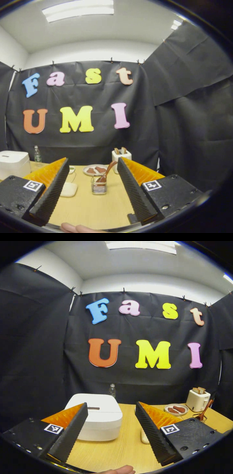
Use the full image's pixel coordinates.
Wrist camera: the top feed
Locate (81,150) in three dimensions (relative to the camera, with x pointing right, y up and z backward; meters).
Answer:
(-0.331, -0.387, -0.925)

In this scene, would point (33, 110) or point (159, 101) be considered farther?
point (159, 101)

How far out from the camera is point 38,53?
124.5 cm

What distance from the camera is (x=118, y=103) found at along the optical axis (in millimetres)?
1123

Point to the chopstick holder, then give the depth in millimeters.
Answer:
(98, 187), 384 millimeters

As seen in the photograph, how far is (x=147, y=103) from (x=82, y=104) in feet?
2.47

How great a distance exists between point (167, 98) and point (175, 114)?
0.21m

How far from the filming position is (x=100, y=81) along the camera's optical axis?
1182 mm

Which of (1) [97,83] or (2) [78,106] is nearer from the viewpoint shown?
(2) [78,106]

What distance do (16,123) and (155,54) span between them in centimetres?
195.6

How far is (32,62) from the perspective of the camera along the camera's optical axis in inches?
45.74

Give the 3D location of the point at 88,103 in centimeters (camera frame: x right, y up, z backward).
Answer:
(-30.3, 15.9, -107.8)

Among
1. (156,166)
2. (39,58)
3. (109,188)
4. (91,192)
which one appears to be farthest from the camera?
(39,58)

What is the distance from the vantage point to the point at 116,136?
1.03 metres

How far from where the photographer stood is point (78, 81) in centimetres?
111.4

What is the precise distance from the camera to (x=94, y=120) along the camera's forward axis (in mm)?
1036

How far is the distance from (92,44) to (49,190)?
2.30m

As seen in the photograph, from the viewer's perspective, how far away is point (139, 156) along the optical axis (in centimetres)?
104.5
